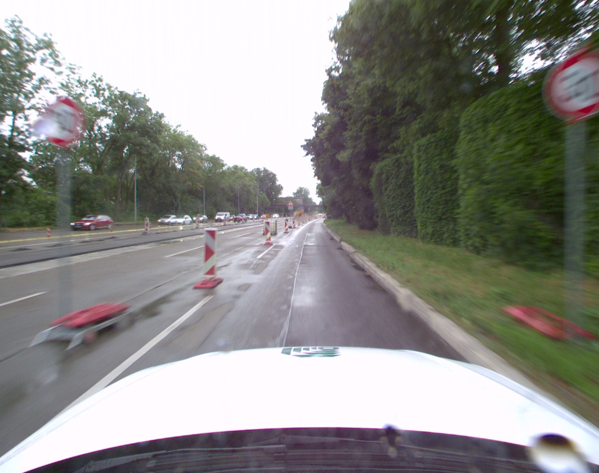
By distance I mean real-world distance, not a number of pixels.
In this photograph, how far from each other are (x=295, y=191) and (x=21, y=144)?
85.3ft

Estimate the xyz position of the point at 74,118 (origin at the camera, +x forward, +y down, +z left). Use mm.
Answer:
(4209, -1406, 2706)

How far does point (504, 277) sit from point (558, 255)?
1726 mm

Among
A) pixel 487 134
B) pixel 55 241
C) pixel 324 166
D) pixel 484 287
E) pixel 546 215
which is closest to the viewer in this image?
pixel 484 287

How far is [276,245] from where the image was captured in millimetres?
17349

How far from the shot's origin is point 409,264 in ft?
28.1

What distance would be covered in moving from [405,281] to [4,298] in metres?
7.55

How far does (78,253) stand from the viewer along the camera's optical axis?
47.6ft

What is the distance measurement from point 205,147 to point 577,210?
68.0 metres

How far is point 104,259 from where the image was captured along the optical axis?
1227cm

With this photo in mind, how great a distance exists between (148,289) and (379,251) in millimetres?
7009

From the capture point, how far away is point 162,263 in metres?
11.4

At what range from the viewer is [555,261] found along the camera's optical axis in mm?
7095

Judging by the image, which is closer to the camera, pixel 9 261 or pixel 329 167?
pixel 9 261

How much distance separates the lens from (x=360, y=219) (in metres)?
27.9

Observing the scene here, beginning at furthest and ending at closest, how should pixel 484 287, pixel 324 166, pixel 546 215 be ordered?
pixel 324 166 → pixel 546 215 → pixel 484 287

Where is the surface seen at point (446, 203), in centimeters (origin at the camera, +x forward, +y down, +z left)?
(1311, -123, -554)

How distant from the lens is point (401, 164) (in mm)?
17932

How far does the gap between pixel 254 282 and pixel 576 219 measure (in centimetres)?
651

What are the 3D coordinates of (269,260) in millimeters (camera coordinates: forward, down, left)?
(11856, 772, 975)

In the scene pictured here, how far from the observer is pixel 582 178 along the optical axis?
20.0 ft

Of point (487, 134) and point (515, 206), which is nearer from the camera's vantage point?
point (515, 206)
